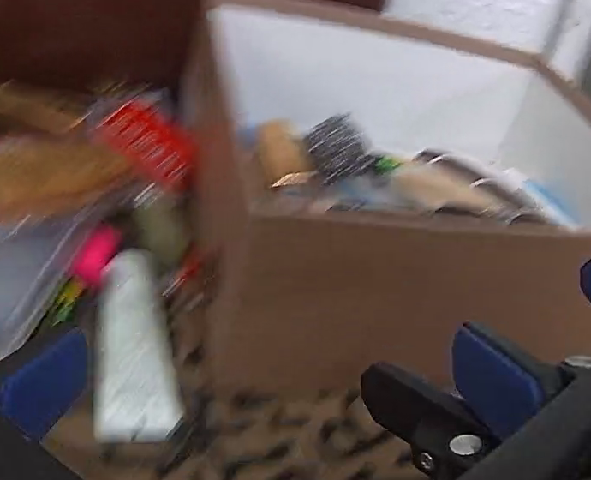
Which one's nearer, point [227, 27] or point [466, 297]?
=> Point [466, 297]
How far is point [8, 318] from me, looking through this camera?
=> 26.1 cm
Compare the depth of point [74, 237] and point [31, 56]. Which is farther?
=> Point [31, 56]
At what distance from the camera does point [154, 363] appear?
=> 31.6 cm
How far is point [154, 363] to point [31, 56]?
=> 29.2 cm
